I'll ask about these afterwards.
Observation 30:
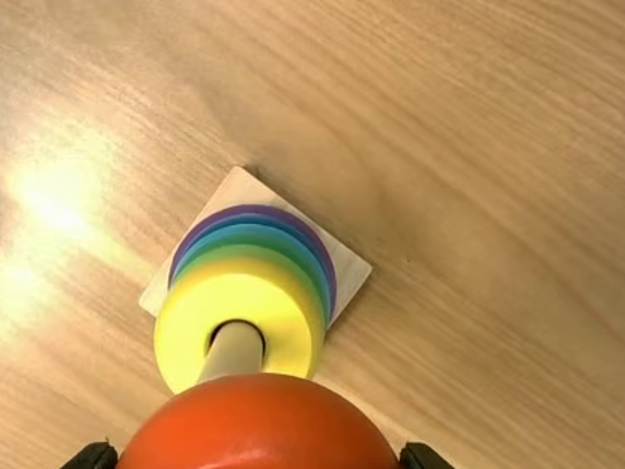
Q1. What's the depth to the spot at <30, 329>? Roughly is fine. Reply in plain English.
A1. I'd estimate 297 millimetres.

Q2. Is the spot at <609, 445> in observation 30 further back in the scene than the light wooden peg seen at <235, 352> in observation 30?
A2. Yes.

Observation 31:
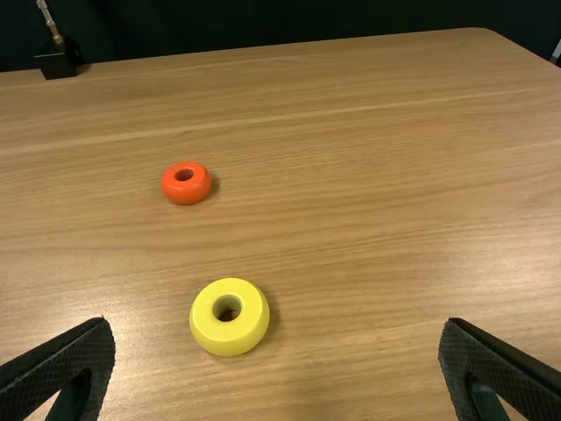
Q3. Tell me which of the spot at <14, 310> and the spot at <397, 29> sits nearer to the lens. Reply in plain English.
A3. That's the spot at <14, 310>.

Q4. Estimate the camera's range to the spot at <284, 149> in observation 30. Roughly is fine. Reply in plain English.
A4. 298 millimetres or so.

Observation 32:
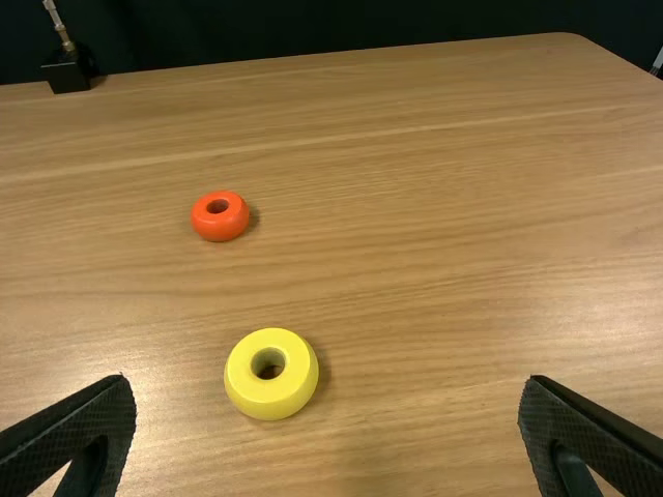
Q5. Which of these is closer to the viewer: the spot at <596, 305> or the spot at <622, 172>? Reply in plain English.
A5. It's the spot at <596, 305>.

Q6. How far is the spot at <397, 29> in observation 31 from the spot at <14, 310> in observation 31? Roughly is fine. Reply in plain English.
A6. It comes to 731 millimetres.

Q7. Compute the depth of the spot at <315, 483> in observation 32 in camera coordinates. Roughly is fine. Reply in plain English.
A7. Approximately 185 millimetres.

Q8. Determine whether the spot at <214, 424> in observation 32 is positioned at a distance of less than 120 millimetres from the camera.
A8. No.

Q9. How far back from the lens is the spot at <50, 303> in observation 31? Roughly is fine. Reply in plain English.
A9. Maybe 237 millimetres.

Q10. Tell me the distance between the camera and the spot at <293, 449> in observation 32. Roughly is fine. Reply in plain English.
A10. The camera is 196 millimetres from the spot at <293, 449> in observation 32.

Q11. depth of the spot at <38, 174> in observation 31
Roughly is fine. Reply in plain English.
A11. I'd say 345 millimetres.

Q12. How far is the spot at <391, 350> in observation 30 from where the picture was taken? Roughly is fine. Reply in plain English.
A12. 309 millimetres, roughly.

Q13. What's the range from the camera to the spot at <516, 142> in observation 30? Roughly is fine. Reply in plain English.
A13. Roughly 305 millimetres.

